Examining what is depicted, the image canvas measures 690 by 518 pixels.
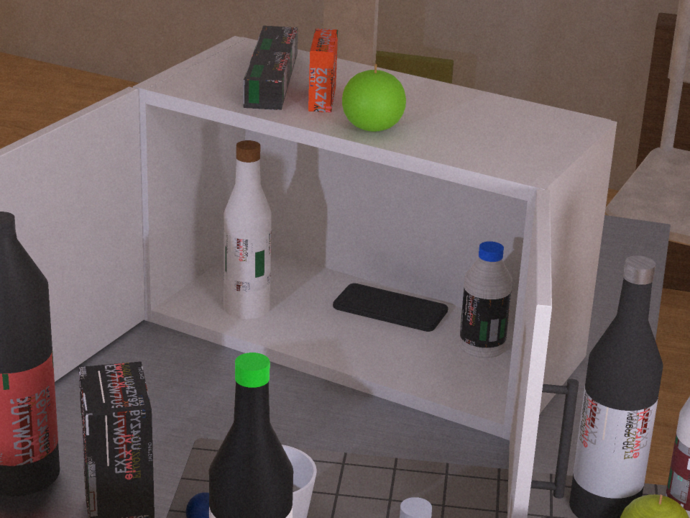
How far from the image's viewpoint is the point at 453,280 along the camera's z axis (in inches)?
76.18

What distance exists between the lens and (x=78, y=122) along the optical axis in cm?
168.3

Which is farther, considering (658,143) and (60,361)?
(658,143)

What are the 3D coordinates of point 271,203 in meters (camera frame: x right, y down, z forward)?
(-0.102, -0.076, 2.033)

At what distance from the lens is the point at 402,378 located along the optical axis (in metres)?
1.783

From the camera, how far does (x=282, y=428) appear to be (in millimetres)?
1710

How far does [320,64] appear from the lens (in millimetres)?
1697

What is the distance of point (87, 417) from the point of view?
1.427 metres

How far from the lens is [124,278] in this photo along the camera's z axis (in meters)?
1.850

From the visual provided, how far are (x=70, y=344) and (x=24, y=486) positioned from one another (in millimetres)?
253

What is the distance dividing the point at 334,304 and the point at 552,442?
369 millimetres

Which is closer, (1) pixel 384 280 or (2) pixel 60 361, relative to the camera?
(2) pixel 60 361

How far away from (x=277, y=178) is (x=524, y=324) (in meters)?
0.557

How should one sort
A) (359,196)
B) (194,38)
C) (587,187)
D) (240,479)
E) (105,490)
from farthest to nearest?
(194,38), (359,196), (587,187), (105,490), (240,479)

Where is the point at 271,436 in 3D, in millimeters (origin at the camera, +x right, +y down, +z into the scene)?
(-65, 156, 1293)

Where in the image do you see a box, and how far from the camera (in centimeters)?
(270,68), 174.4 centimeters

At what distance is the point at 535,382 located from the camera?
4.483ft

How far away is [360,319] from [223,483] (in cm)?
63.8
